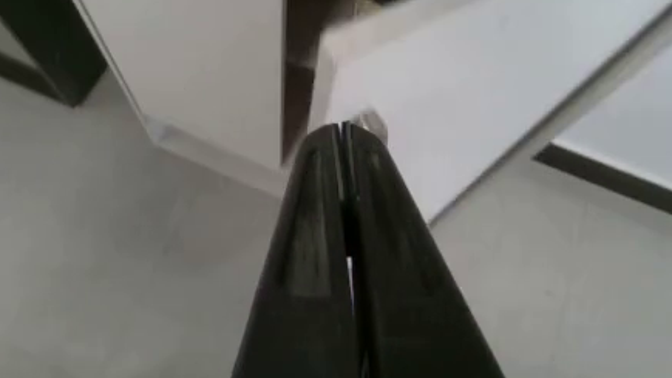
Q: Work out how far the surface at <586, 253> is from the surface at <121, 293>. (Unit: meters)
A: Roughly 1.002 m in a straight line.
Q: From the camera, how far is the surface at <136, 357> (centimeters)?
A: Somewhere near 97.7 cm.
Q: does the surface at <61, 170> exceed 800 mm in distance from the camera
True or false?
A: True
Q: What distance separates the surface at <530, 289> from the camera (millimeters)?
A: Estimated at 1133 mm.
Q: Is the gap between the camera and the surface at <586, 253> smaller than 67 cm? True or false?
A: False
